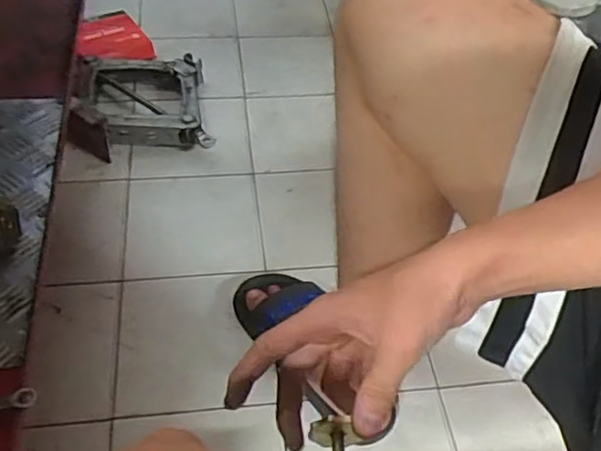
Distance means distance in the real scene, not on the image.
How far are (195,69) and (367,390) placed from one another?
2.739 feet

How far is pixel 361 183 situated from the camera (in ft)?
1.671

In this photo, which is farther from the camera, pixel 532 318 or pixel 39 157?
pixel 39 157

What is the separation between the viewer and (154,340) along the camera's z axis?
785 millimetres

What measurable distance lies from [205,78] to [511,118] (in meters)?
0.809

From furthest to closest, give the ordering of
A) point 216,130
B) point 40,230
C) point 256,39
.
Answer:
point 256,39, point 216,130, point 40,230

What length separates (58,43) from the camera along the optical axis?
35.13 inches

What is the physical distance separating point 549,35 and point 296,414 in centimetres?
28.6

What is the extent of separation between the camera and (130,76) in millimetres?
1055

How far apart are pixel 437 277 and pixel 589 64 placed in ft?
0.571

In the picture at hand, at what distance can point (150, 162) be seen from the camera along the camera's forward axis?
0.977 meters

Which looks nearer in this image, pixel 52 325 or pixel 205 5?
pixel 52 325

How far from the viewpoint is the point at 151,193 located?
0.935 metres

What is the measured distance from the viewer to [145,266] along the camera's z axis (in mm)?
850

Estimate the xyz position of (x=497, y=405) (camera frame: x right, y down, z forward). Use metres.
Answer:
(0.236, 0.216, 0.741)

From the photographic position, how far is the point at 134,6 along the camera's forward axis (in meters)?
1.261

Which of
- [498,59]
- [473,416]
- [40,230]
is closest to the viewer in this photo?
[498,59]

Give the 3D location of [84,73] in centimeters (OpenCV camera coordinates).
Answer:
(-36.4, -25.6, 104.0)

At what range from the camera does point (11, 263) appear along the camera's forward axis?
0.614m

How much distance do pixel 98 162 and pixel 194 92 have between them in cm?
20.3

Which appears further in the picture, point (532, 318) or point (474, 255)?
point (532, 318)

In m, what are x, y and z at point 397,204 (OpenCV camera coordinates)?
(0.080, -0.017, 0.510)

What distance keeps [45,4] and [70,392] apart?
0.605m
